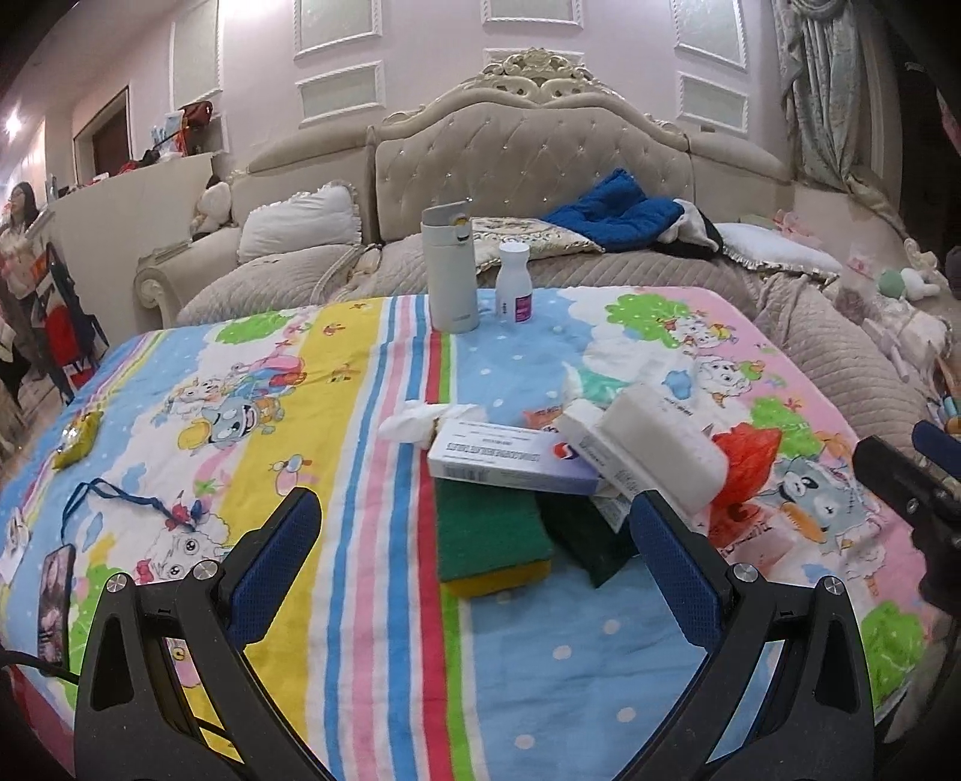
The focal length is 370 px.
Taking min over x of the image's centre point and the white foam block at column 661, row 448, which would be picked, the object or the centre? the centre
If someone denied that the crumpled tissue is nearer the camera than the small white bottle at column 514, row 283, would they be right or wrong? wrong
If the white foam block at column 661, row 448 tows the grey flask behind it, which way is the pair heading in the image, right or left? right
